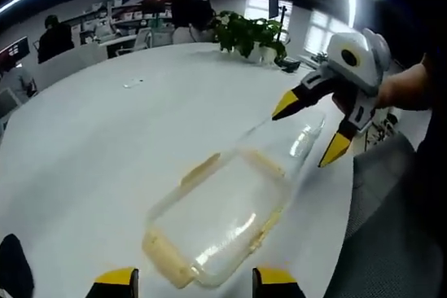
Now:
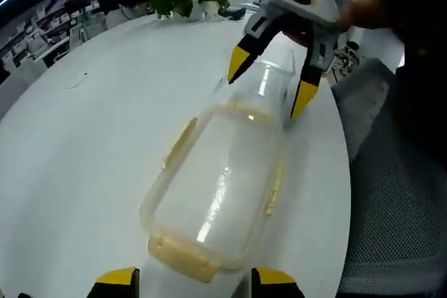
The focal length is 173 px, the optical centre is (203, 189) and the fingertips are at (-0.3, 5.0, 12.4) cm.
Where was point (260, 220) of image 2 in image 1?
[245, 253]
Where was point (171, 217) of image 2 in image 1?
[171, 226]
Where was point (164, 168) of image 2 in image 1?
[179, 185]
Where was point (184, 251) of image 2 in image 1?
[169, 254]
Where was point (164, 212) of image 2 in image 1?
[165, 222]
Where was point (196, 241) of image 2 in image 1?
[184, 252]
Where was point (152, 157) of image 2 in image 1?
[173, 174]
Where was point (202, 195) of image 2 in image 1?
[203, 218]
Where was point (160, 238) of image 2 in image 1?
[154, 238]
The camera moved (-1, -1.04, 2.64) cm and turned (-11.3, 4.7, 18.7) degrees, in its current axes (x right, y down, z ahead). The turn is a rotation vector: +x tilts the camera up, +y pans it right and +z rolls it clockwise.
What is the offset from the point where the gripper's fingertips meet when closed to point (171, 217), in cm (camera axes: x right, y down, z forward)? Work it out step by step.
In image 1: (171, 226)
Lens distortion: small
Corrected for the turn = (171, 226) rotated by (11.3, -4.7, -18.7) degrees = (165, 203)
Parallax in y = 203 − 217 = -14 px
Pixels from centre = 203 − 189 = 14 px
Depth = (focal length × move down − pixels from centre × move ahead) ÷ parallax = (173 × (-1.04) − 14 × 2.64) ÷ (-14) = (-179.92 − 36.96) ÷ (-14) = -216.88 ÷ (-14) = 15.5 cm
Right of the camera ≈ -3.0 cm
Down from the camera ≈ 2.6 cm
From the fingertips = (right, down, depth) − fingertips = (-3.0, 2.6, 15.5) − (-0.3, 5.0, 12.4) = (-2.7, -2.4, 3.1) cm
Would the fingertips close on that exact spot? no
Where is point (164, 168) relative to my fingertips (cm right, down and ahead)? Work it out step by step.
In image 1: (179, 185)
Lens distortion: small
Corrected for the turn = (179, 185) rotated by (11.3, -4.7, -18.7) degrees = (158, 161)
Parallax in y = 161 − 168 = -7 px, too small to triangulate
Depth ≈ 17.8 cm
Right of the camera ≈ -4.2 cm
Down from the camera ≈ -2.1 cm
From the fingertips = (right, down, depth) − fingertips = (-4.2, -2.1, 17.8) − (-0.3, 5.0, 12.4) = (-3.9, -7.1, 5.4) cm
Would the fingertips close on that exact spot? no
